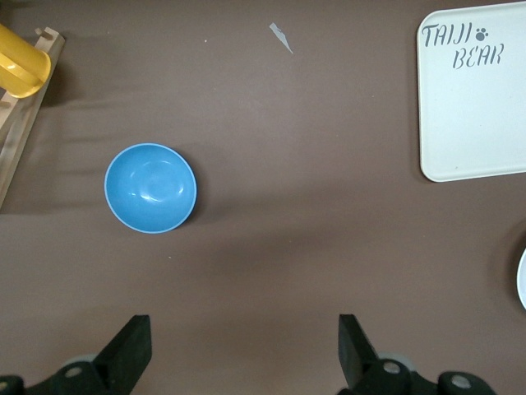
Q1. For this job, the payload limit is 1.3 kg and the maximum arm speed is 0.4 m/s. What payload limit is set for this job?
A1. The payload limit is 1.3 kg.

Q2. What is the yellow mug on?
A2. A wooden rack

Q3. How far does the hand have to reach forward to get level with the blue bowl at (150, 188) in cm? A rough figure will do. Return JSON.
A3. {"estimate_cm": 35}

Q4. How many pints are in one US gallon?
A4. Eight pints

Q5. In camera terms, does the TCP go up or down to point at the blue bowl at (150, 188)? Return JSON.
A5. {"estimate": "up"}

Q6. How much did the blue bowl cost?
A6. Can't tell from the photo

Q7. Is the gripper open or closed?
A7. Open

